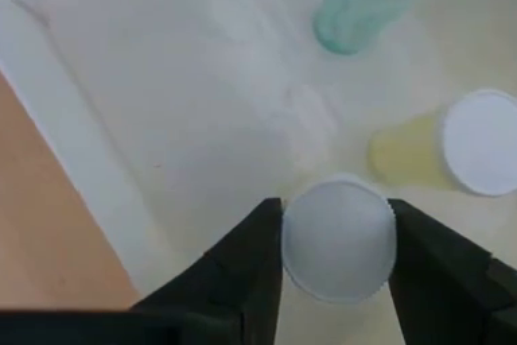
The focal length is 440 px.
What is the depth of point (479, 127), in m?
0.108
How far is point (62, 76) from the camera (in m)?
0.158
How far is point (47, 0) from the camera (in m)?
0.160
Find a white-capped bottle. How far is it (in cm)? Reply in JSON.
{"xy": [335, 239], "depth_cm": 9.6}
